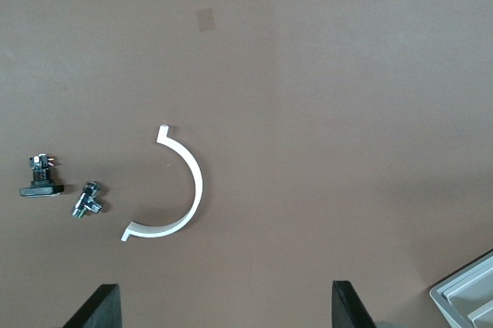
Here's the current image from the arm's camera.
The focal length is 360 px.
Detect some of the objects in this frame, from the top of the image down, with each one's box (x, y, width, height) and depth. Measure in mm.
1. white curved plastic strip: [121, 125, 82, 116], 562 mm
2. black electronic component: [19, 154, 45, 44], 545 mm

